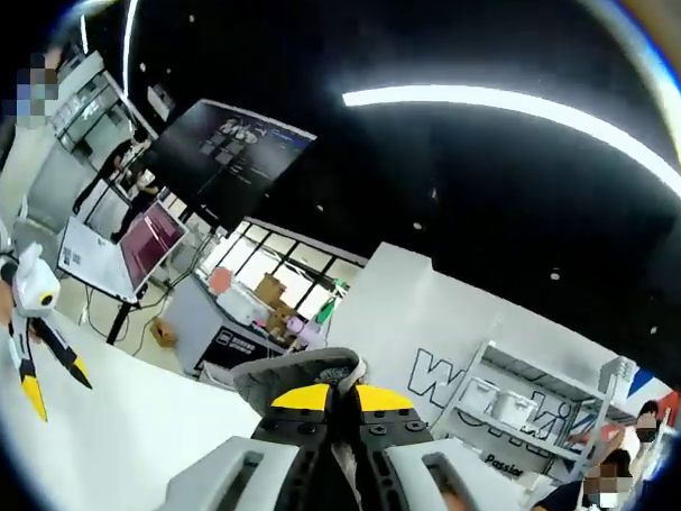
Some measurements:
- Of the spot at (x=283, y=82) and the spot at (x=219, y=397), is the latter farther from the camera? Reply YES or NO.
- NO.
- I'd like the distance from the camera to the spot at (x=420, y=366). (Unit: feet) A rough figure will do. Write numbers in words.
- Eight feet.
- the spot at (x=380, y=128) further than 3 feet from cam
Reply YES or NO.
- YES.
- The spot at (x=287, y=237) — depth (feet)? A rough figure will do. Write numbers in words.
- Seventeen feet.
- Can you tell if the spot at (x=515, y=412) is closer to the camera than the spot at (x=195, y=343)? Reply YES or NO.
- YES.
